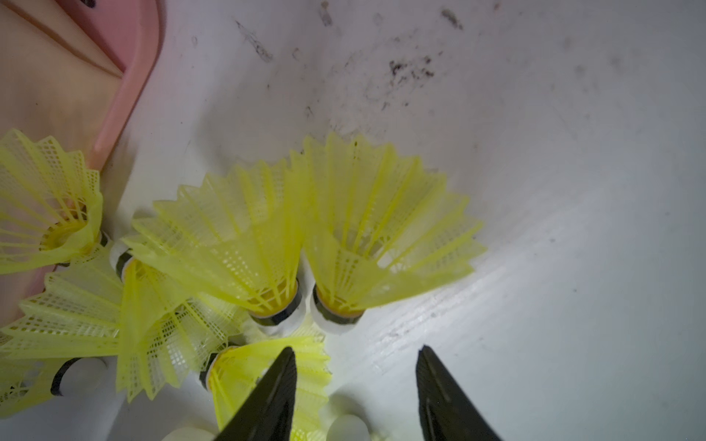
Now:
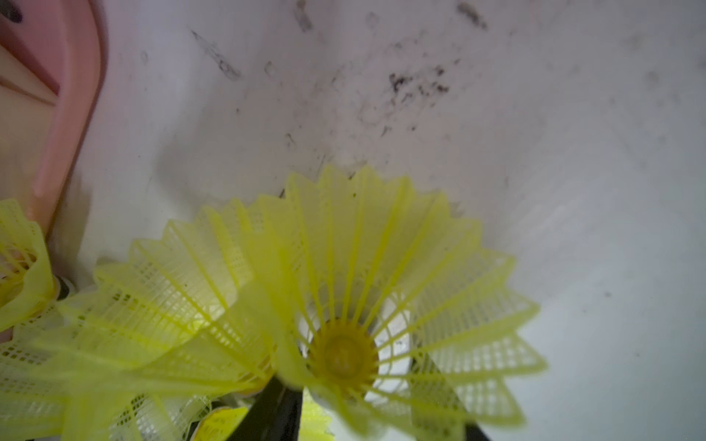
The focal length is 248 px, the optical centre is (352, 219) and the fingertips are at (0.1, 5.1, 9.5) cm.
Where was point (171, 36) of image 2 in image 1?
[219, 24]
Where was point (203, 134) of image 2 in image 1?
[238, 105]
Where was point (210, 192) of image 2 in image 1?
[239, 154]
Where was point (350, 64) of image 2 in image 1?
[360, 53]
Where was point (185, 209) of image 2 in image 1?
[217, 169]
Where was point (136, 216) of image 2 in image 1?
[173, 174]
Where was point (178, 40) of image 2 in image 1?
[224, 28]
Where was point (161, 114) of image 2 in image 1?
[204, 88]
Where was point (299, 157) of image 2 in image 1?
[315, 126]
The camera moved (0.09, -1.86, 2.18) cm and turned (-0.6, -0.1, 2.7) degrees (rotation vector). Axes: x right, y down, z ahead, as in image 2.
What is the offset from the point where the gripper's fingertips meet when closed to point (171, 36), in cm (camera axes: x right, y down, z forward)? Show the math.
Match in image 1: (219, 24)
Lens distortion: small
Without the rotation = (219, 24) rotated by (0.6, 0.1, -2.7) degrees = (209, 27)
Parallax in x = 209 - 171 = 38 px
Pixels from centre = 209 - 352 = -143 px
Depth = (focal length * move right - pixels from centre * move ahead) / parallax = (248 * 0.09 - (-143) * 2.18) / 38 = (22.32 - (-311.74)) / 38 = 334.06 / 38 = 8.8 cm
Right of the camera ~ -6.4 cm
Down from the camera ~ -6.1 cm
Offset = (right, down, depth) - fingertips = (-6.4, -6.1, 8.8) - (0.1, 5.1, 9.5) = (-6.5, -11.2, -0.7) cm
Is that point where the fingertips would close? no
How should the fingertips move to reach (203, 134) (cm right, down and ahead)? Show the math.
Match in image 1: (238, 105)
Lens distortion: small
Without the rotation = (238, 105) rotated by (0.6, 0.1, -2.7) degrees = (233, 107)
Parallax in x = 233 - 203 = 30 px
Pixels from centre = 233 - 352 = -119 px
Depth = (focal length * move right - pixels from centre * move ahead) / parallax = (248 * 0.09 - (-119) * 2.18) / 30 = (22.32 - (-259.42)) / 30 = 281.74 / 30 = 9.4 cm
Right of the camera ~ -5.6 cm
Down from the camera ~ -3.0 cm
Offset = (right, down, depth) - fingertips = (-5.6, -3.0, 9.4) - (0.1, 5.1, 9.5) = (-5.7, -8.1, -0.1) cm
Is that point where the fingertips would close? no
